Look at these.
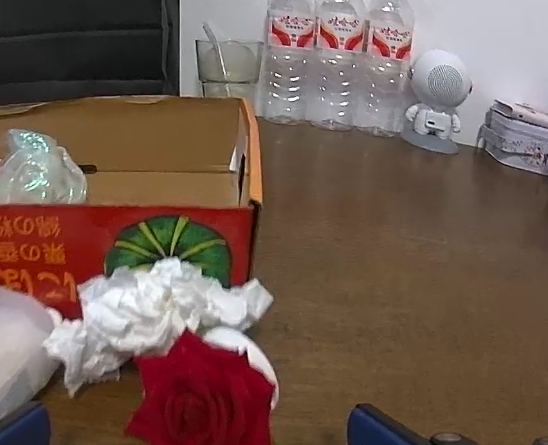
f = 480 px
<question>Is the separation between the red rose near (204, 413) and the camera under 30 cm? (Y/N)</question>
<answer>Y</answer>
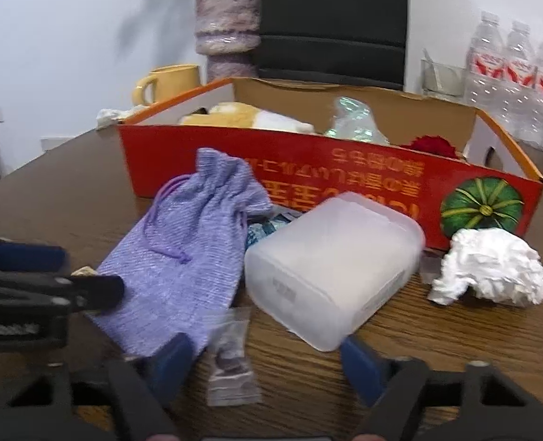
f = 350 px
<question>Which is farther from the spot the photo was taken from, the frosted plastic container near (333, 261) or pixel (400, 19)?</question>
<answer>Farther: pixel (400, 19)</answer>
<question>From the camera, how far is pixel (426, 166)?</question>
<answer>The camera is 20.5 cm from pixel (426, 166).</answer>
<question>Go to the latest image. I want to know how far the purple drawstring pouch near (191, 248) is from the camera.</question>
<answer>About 20.4 cm.</answer>
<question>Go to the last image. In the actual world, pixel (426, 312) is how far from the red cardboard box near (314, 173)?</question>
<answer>Best guess: 11.6 cm.</answer>
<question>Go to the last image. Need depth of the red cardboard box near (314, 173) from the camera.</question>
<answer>About 23.7 cm from the camera.</answer>
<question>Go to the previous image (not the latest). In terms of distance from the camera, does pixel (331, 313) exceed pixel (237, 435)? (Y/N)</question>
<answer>Y</answer>
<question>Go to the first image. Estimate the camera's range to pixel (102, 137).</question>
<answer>Maybe 41.0 cm.</answer>
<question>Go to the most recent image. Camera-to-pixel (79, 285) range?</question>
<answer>Somewhere near 14.3 cm.</answer>
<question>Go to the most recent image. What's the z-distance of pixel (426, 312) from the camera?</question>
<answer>That's 18.7 cm.</answer>
